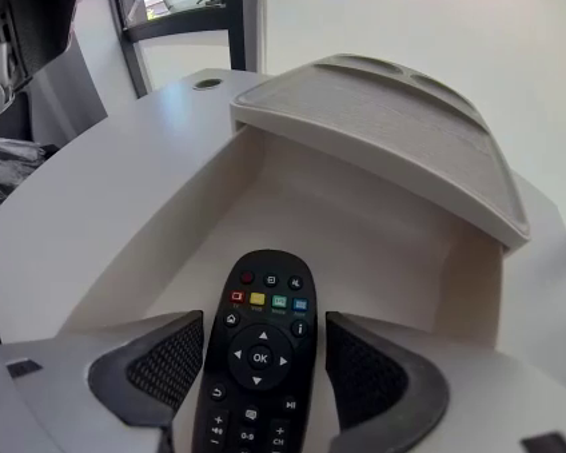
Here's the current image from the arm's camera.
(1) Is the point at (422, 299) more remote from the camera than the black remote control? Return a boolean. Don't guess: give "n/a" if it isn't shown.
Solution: true
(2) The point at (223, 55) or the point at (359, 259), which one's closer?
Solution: the point at (359, 259)
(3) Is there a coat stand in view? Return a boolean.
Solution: false
